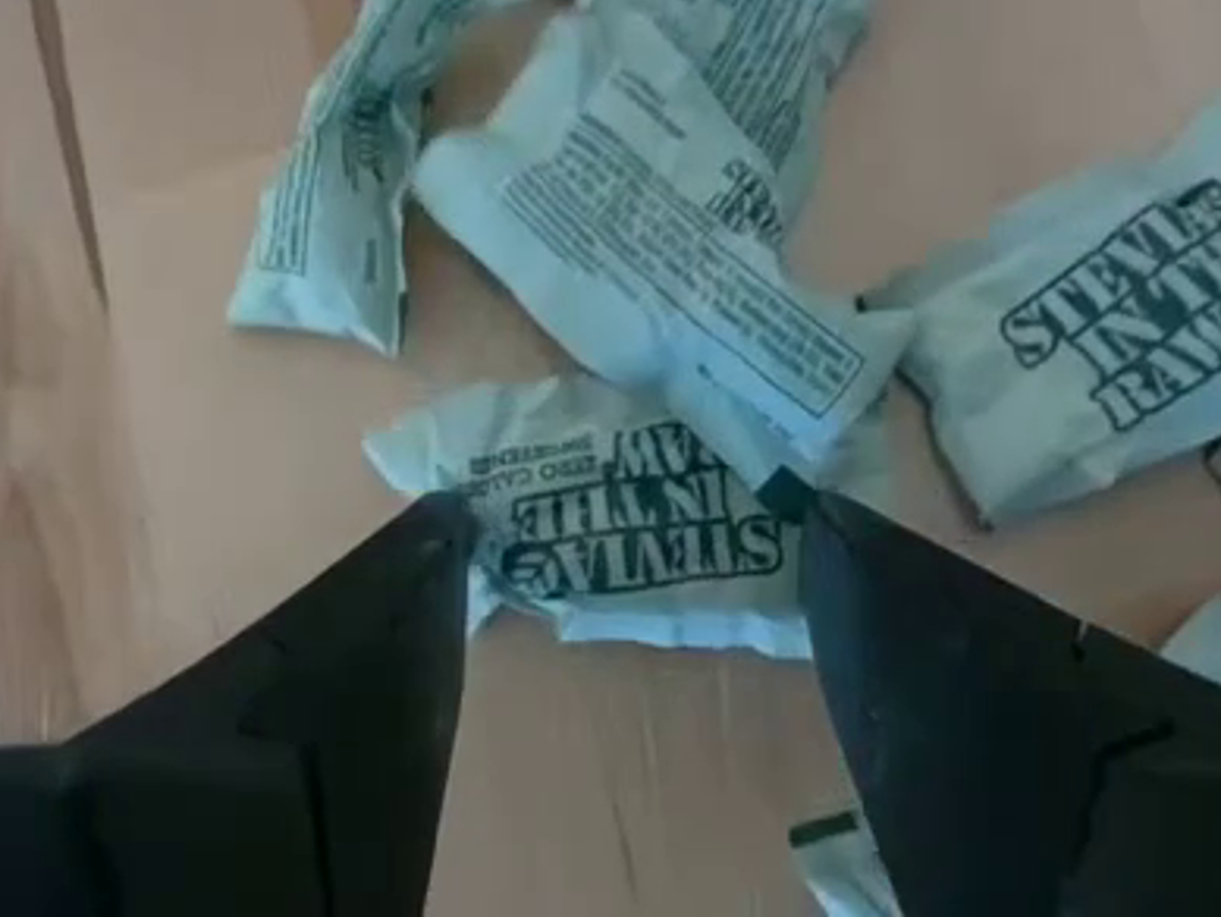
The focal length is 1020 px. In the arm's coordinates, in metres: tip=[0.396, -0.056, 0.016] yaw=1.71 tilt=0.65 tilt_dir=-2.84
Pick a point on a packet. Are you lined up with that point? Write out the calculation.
Packet: pixel (569, 526)
Spot straight below the gripper: (640, 543)
Offset right in the picture ≈ -0.008 m
Offset up in the picture ≈ 0.001 m
Picture right, in the arm's axes = (cos(yaw), sin(yaw)) = (cos(1.71), sin(1.71)) = (-0.139, 0.990)
Picture up, in the arm's axes = (-sin(yaw), cos(yaw)) = (-0.990, -0.139)
Move = offset right * picture right + offset up * picture up = -0.008 * (-0.139, 0.990) + 0.001 * (-0.990, -0.139) = (0.000, -0.008) m
Goal = tip + move = (0.396, -0.056) + (0.000, -0.008) = (0.396, -0.064) m
Length of the move = sqrt(0.000^2 + (-0.008)^2) = 0.008 m
Lined up (within 0.02 m)? 0.008 < 0.02, so yes
